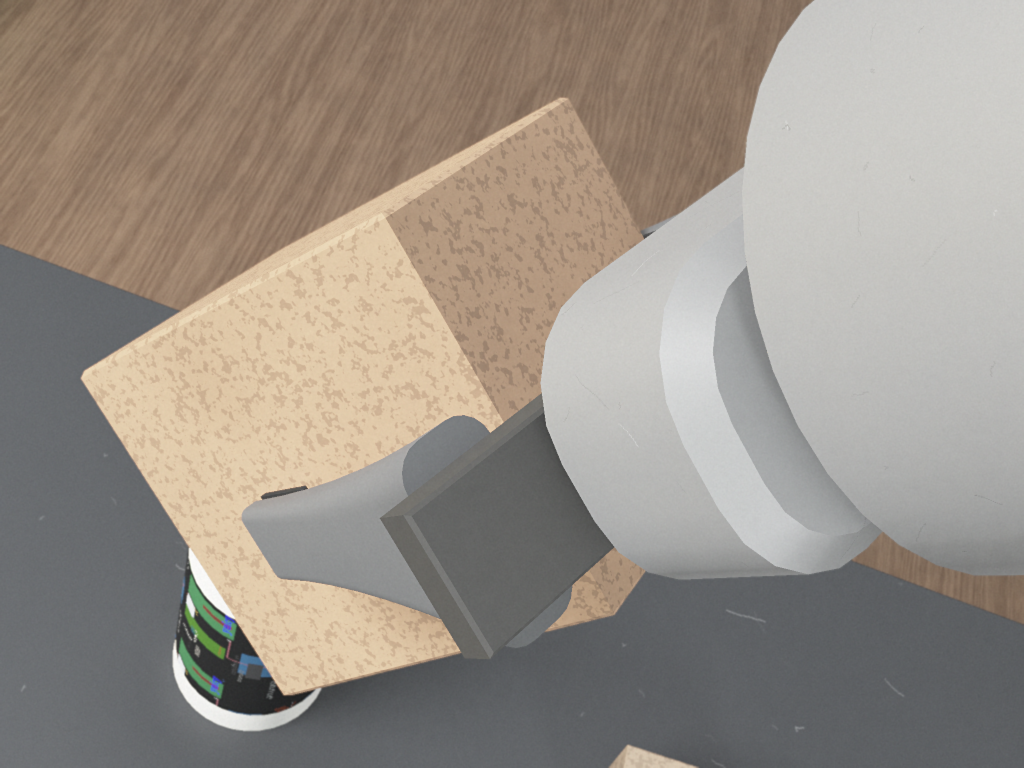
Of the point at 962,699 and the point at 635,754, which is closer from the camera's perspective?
the point at 635,754

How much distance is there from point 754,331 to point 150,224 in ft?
5.47

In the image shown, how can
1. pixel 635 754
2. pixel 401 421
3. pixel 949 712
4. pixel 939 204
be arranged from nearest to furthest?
pixel 939 204, pixel 401 421, pixel 635 754, pixel 949 712

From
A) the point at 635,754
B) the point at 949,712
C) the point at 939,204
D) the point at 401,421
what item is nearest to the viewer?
the point at 939,204

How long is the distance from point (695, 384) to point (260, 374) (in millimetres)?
104

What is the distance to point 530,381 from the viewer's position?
0.693 feet

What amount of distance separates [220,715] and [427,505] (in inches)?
16.79

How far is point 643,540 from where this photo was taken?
0.491 feet

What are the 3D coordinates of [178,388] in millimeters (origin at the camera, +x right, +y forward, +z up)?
(-55, 232, -1)

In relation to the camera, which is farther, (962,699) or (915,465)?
(962,699)

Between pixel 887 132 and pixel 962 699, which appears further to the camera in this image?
pixel 962 699

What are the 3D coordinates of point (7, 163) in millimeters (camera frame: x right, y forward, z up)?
(-615, 1727, 269)

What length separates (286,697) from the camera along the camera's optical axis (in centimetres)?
53.4

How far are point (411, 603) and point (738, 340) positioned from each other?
5.7cm

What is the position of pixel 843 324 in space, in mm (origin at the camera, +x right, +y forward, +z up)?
(30, 126, 5)

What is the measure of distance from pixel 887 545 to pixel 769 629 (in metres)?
1.14

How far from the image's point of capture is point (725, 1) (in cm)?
229.1

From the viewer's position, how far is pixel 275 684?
1.704 feet

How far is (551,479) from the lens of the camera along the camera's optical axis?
0.15 metres

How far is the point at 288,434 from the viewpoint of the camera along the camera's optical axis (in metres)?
0.23

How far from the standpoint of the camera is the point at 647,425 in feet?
0.46

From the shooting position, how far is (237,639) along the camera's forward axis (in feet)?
1.61
